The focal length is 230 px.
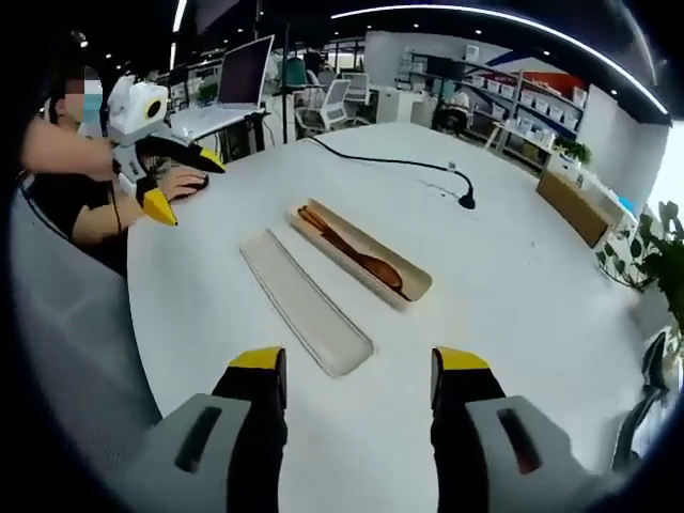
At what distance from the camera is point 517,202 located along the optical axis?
1.578ft

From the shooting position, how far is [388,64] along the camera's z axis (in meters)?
4.189

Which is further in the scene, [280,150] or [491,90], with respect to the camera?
[491,90]

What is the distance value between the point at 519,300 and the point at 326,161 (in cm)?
50.2

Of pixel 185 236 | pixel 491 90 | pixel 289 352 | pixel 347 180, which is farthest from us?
pixel 491 90

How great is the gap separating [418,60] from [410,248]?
19.613 ft

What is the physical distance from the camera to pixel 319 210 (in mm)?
347

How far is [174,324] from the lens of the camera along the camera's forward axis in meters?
0.201

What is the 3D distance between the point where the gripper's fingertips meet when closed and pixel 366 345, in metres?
0.097

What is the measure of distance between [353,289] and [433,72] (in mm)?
4584

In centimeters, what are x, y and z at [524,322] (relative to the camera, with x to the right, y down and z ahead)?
(23.5, 10.0, 23.3)

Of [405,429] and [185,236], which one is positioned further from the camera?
[185,236]

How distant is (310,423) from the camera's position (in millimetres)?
153

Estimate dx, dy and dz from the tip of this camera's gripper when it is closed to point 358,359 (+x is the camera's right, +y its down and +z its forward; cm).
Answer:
(-0.6, 5.3, 7.6)

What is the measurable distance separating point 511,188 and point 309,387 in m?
0.700

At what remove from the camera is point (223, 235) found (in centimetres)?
31.8

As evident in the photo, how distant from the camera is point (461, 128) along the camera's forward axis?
378.2 cm

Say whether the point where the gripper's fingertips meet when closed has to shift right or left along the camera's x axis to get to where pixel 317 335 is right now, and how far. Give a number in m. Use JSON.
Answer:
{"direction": "left", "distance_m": 0.048}

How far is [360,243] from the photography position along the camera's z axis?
0.306m

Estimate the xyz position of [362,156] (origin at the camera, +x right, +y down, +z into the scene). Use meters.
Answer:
(0.025, -0.249, 0.568)

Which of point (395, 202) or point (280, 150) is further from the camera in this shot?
point (280, 150)

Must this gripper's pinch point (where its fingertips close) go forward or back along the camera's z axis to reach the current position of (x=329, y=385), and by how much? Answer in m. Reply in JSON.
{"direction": "forward", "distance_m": 0.055}

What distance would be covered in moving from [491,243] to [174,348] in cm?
49.5

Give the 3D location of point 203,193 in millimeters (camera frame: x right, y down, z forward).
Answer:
(-332, -123, 410)

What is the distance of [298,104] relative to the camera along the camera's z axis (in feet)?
6.336

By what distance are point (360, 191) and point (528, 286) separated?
1.147ft

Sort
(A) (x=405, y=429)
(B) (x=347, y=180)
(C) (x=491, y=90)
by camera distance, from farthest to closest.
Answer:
1. (C) (x=491, y=90)
2. (B) (x=347, y=180)
3. (A) (x=405, y=429)
